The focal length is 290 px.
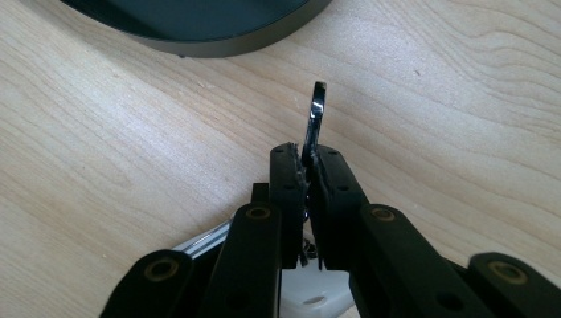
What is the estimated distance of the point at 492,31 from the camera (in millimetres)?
128

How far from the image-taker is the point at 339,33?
13.0 cm

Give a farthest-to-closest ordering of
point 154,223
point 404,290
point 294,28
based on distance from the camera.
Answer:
point 154,223
point 294,28
point 404,290

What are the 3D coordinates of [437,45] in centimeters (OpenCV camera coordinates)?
(7.1, -5.1, 13.0)

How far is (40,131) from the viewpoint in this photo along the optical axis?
0.460 feet

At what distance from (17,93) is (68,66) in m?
0.029

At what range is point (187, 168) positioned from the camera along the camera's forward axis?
14.1cm

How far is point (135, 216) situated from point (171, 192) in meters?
0.023

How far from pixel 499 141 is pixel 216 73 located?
0.137 metres

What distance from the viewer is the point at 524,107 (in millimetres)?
133

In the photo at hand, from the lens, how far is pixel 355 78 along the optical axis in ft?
0.435

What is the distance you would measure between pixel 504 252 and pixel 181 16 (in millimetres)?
193

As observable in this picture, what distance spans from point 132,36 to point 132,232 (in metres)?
0.094

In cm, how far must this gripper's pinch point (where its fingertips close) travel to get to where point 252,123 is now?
4.0

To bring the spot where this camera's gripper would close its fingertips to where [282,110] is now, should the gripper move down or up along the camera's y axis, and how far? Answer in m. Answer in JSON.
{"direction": "up", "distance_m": 0.029}

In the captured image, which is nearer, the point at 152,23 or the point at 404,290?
the point at 404,290

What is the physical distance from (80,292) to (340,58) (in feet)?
0.587

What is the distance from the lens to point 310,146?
0.098 m

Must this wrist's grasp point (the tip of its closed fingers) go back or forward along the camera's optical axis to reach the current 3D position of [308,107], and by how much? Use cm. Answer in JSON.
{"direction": "forward", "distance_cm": 2.2}

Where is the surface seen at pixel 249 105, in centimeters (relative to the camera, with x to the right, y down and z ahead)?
(-1.4, -2.5, 13.6)

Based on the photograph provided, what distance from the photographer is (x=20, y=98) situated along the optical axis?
0.454 ft

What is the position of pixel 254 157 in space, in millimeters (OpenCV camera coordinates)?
(-12, -1, 139)

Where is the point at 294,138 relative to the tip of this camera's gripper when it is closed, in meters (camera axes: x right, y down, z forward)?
(-0.002, -0.016, 0.025)

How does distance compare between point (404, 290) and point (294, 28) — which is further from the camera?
point (294, 28)

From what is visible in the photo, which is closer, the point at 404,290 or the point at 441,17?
the point at 404,290

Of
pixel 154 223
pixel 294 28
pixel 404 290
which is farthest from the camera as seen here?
pixel 154 223

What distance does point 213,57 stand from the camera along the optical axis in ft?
0.428
